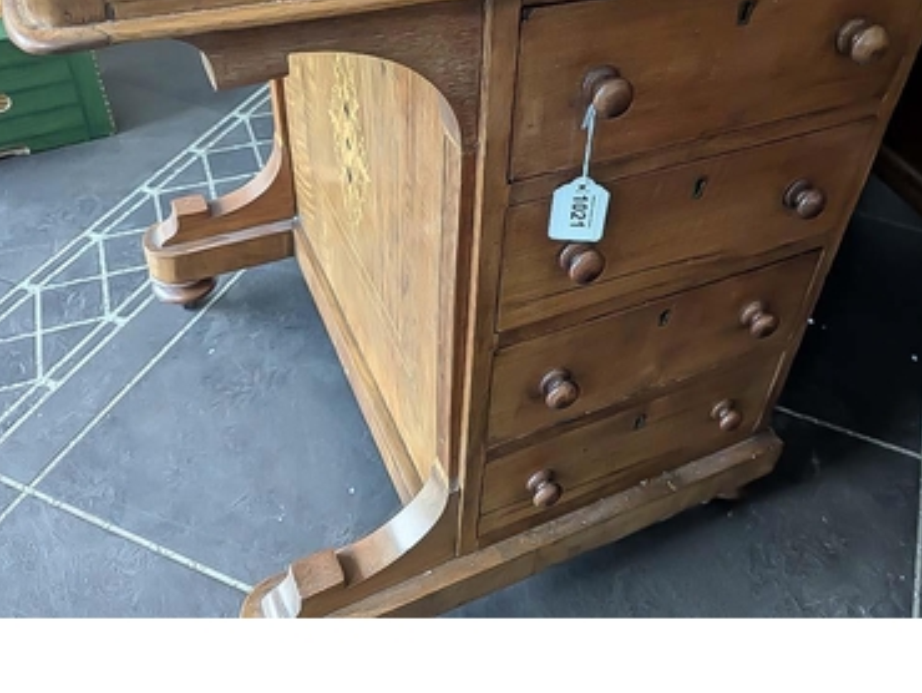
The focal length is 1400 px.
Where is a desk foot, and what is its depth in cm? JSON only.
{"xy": [502, 557], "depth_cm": 137.5}
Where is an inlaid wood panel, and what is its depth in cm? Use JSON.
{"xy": [382, 230], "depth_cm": 131.4}
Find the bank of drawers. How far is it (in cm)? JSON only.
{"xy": [679, 225], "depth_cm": 116.9}
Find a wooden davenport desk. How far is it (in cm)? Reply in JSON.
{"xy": [489, 125], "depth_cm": 100.3}
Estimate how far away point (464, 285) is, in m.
1.12
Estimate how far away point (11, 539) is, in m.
1.47
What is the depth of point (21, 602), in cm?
141.9
